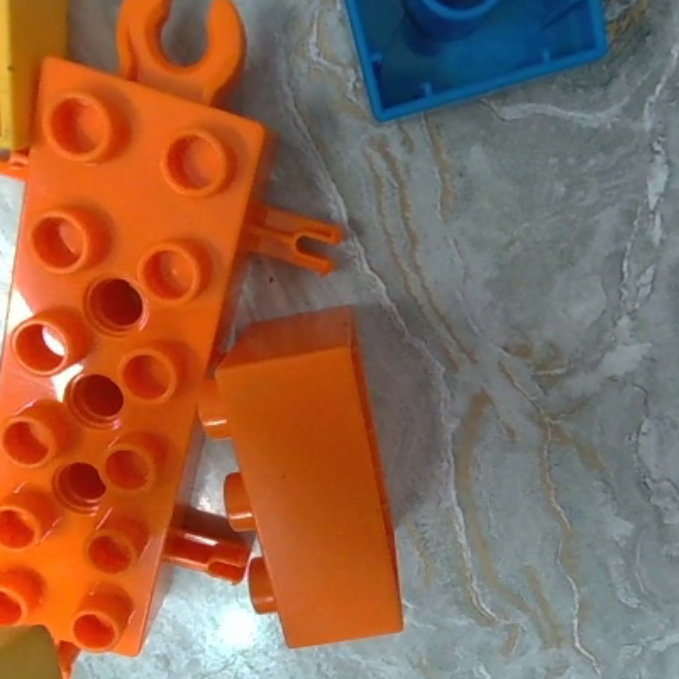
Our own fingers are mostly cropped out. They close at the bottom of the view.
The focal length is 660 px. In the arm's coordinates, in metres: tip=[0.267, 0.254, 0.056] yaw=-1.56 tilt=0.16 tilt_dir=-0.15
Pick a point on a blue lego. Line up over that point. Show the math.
Blue lego: at (434, 49)
Where the gripper would land: (371, 611)
Error right in the image ~ 0.013 m
Error up in the image ~ 0.085 m
Image right, in the arm's axes = (cos(yaw), sin(yaw)) = (cos(-1.56), sin(-1.56)) = (0.011, -1.000)
Image up, in the arm's axes = (-sin(yaw), cos(yaw)) = (1.000, 0.011)
Move = error right * image right + error up * image up = 0.013 * (0.011, -1.000) + 0.085 * (1.000, 0.011) = (0.085, -0.012) m
Goal = tip + move = (0.267, 0.254) + (0.085, -0.012) = (0.352, 0.242) m
Distance to move = sqrt(0.085**2 + (-0.012)**2) = 0.086 m
Lined up before the move (within 0.02 m)? 0.086 >= 0.02, so no
